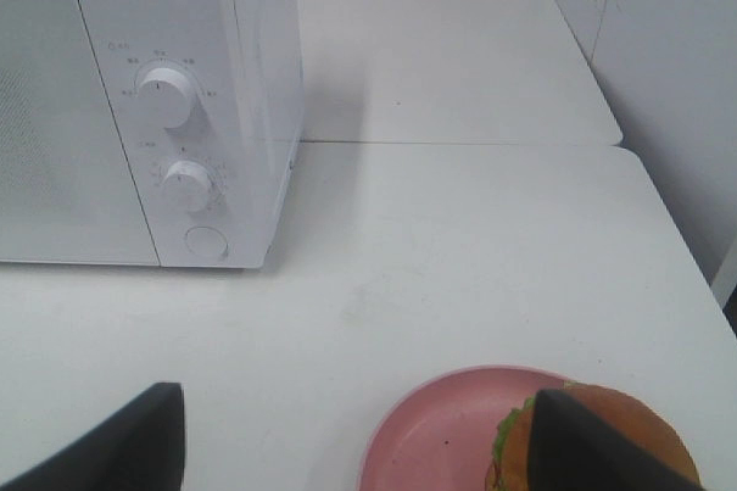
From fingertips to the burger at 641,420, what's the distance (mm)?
The burger at 641,420 is located 249 millimetres from the end effector's fingertips.
